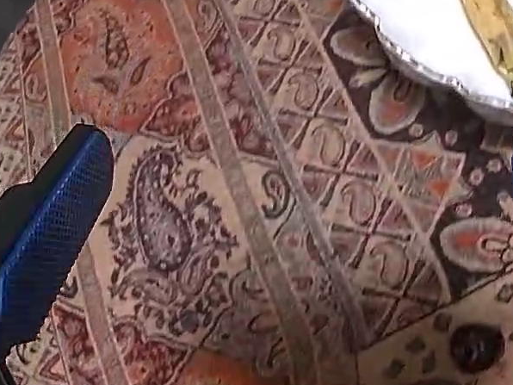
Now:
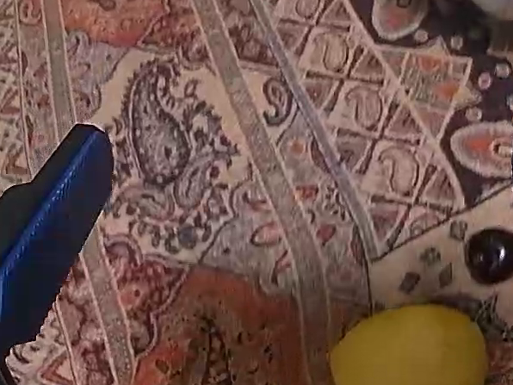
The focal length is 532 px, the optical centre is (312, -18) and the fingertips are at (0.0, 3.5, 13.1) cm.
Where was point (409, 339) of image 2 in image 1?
out of view
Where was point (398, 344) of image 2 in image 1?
out of view
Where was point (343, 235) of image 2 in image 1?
[335, 324]
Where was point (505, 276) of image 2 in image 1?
[484, 367]
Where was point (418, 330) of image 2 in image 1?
out of view
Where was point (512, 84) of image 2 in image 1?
[503, 180]
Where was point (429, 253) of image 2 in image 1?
[415, 343]
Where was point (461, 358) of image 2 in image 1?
out of view
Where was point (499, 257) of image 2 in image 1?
[479, 350]
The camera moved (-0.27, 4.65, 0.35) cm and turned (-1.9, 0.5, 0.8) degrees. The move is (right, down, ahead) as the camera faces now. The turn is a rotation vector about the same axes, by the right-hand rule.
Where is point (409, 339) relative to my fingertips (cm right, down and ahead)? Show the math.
Same point in image 1: out of view, so can't triangulate
Depth ≈ 16.3 cm
Right of the camera ≈ 3.6 cm
Down from the camera ≈ 13.2 cm
Offset = (right, down, depth) − fingertips = (3.6, 13.2, 16.3) − (0.0, 3.5, 13.1) = (3.6, 9.7, 3.2) cm
Between the fingers? no
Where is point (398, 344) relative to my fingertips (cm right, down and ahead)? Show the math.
Same point in image 1: out of view, so can't triangulate
Depth ≈ 16.2 cm
Right of the camera ≈ 3.2 cm
Down from the camera ≈ 13.4 cm
Offset = (right, down, depth) − fingertips = (3.2, 13.4, 16.2) − (0.0, 3.5, 13.1) = (3.2, 9.9, 3.1) cm
Between the fingers? no
